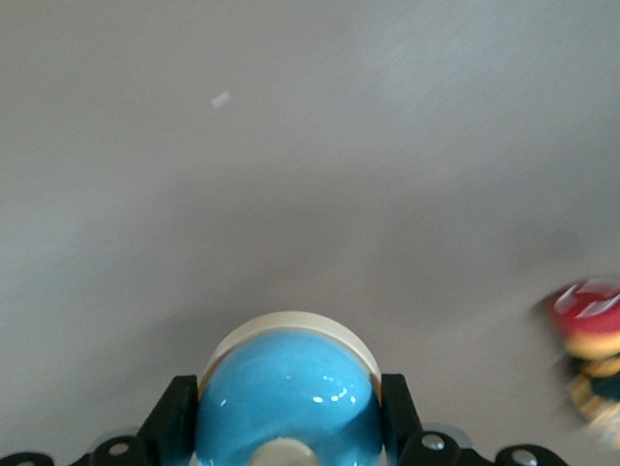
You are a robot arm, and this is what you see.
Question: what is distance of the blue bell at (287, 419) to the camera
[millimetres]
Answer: roughly 126 mm

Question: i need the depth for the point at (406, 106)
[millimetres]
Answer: roughly 244 mm

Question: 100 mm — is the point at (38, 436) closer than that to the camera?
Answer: no

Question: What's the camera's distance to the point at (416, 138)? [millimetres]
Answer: roughly 247 mm

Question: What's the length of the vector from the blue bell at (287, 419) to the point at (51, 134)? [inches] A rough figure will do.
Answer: roughly 8 in

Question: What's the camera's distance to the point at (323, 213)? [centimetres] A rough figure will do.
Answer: roughly 26 cm

